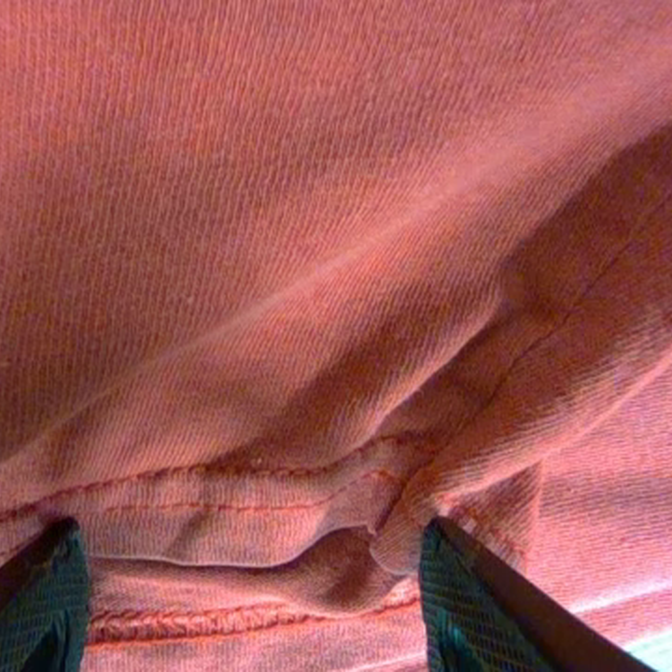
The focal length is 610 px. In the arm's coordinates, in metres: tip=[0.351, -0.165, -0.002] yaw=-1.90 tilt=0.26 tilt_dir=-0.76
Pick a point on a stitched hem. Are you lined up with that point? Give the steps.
Stitched hem: at (219, 542)
Where the gripper would land: (252, 551)
Offset right in the image ≈ -0.006 m
Offset up in the image ≈ 0.002 m
Image right, in the arm's axes = (cos(yaw), sin(yaw)) = (cos(-1.90), sin(-1.90)) = (-0.323, -0.946)
Image up, in the arm's axes = (-sin(yaw), cos(yaw)) = (0.946, -0.323)
Move = offset right × image right + offset up × image up = -0.006 × (-0.323, -0.946) + 0.002 × (0.946, -0.323) = (0.004, 0.005) m
Goal = tip + move = (0.351, -0.165) + (0.004, 0.005) = (0.355, -0.160) m
Length of the move = √(0.004² + 0.005²) = 0.006 m
Lined up (within 0.02 m)? 0.006 < 0.02, so yes
